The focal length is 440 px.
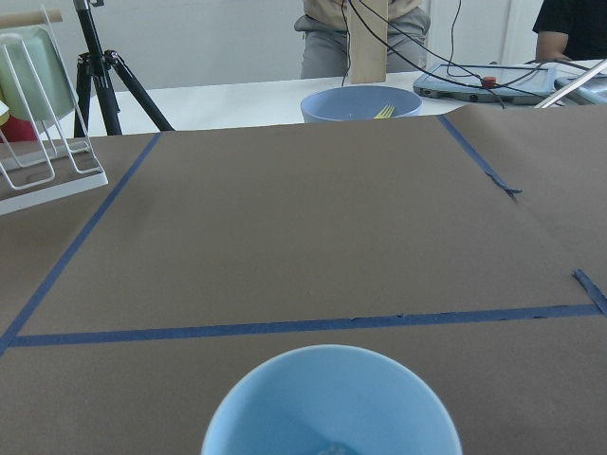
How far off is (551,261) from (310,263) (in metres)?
0.184

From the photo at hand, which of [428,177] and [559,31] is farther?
[559,31]

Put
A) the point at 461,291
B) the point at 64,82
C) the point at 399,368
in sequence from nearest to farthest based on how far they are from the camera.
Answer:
1. the point at 399,368
2. the point at 461,291
3. the point at 64,82

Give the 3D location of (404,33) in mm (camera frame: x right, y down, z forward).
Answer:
(323, -632, 1417)

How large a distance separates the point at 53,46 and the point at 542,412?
0.541m

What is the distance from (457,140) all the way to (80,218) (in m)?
0.437

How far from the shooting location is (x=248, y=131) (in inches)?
24.37

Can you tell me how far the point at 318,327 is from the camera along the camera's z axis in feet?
0.959

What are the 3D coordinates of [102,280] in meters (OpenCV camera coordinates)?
(-0.159, 0.040, 0.349)

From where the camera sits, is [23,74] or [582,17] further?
[582,17]

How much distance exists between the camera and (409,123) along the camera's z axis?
605 millimetres

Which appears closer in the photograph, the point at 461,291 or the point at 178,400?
the point at 178,400

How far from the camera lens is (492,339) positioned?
27.3 cm

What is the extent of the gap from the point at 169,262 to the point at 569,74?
1.102m

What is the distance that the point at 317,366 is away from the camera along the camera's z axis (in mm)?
167

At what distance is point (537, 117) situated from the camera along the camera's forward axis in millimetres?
598

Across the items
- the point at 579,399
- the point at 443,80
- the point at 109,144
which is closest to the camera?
the point at 579,399

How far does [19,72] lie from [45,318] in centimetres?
28.0

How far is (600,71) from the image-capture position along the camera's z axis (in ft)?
3.457

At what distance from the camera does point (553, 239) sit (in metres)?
0.359

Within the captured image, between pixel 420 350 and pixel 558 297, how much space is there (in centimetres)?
11.1

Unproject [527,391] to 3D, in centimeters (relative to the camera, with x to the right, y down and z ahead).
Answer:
(12.2, 8.9, 24.1)

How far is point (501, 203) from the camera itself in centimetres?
41.2
